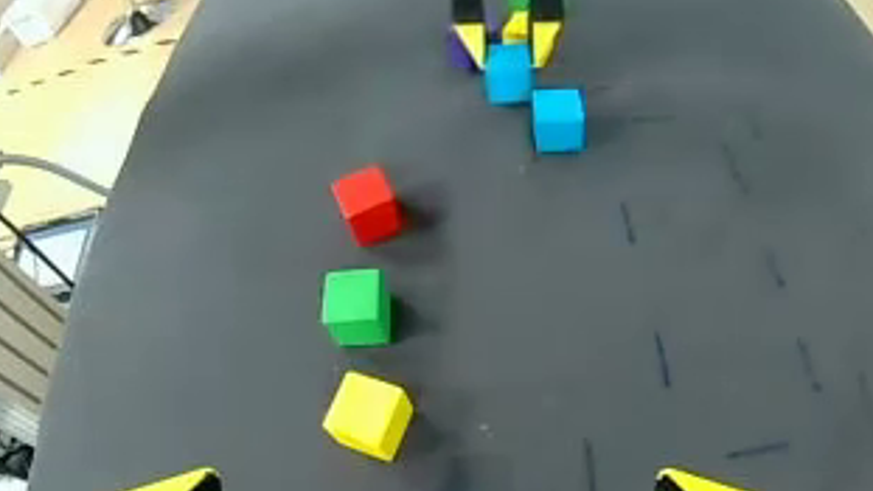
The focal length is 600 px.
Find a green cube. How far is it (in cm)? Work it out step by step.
Position in the image: (357, 298)
Opposite edges: (356, 270), (356, 346)
Size in the image = 346 - 270 = 76 px
Real size: about 4.0 cm
Distance from the camera = focal length * real size / size in the image = 600 * 4.0 / 76 = 31.6 cm
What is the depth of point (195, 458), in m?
0.293
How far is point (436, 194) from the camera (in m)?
0.372
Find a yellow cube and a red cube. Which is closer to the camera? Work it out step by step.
Yellow cube: pixel (369, 416), depth: about 26.5 cm
Red cube: pixel (363, 194), depth: about 34.0 cm
Compare the depths: 26.5 < 34.0
Closer: yellow cube
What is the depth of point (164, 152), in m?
0.435
